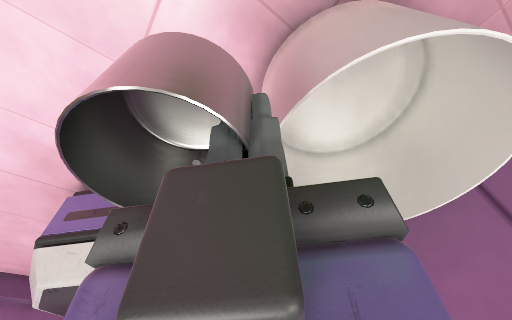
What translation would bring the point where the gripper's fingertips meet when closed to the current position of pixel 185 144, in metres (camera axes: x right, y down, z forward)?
(-0.058, 0.018, 0.047)

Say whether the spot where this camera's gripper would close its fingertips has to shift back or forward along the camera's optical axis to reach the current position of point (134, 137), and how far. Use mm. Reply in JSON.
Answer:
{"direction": "forward", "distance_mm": 19}

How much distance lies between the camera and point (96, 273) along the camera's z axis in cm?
6.4

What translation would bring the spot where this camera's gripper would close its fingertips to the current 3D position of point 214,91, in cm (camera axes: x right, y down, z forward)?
(-1.4, 0.0, -5.0)

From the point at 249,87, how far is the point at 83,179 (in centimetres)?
11.3

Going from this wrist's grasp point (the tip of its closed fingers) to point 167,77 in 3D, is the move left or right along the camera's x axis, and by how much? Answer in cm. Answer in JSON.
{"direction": "left", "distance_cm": 3.2}

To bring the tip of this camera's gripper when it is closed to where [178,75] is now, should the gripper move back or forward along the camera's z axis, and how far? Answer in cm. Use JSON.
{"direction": "back", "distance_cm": 5.6}

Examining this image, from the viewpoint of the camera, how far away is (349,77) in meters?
0.42

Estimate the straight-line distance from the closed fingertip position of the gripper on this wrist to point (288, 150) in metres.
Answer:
0.36

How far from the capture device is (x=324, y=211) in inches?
2.65

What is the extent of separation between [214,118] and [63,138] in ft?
0.32

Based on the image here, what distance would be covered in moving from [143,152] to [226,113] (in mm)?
107

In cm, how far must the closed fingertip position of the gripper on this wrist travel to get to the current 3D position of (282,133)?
35.9

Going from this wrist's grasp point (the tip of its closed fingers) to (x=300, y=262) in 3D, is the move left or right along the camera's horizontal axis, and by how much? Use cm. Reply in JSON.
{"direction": "right", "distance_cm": 1.7}

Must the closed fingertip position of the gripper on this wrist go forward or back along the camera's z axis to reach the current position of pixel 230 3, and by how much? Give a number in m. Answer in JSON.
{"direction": "forward", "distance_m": 0.186}

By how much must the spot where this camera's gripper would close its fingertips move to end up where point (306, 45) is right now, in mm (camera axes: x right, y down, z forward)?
(70, -115, 134)

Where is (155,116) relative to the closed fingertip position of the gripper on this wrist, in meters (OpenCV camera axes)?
(-0.076, -0.003, 0.026)

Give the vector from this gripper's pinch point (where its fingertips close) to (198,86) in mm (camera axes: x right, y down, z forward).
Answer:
(-20, 0, -55)

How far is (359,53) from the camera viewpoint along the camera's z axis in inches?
8.00

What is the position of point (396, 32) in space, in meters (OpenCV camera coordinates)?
(0.127, -0.115, 0.203)
